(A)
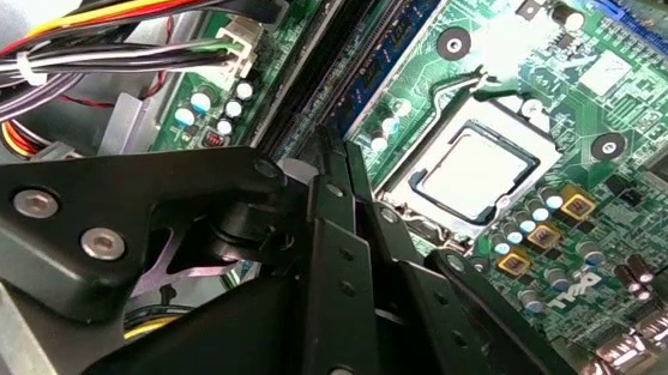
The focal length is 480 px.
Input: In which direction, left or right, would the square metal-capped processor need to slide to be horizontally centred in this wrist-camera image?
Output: left
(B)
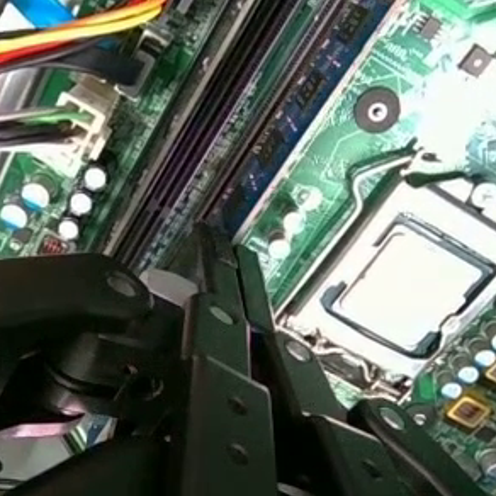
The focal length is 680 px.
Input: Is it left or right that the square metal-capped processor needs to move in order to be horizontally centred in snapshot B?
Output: left
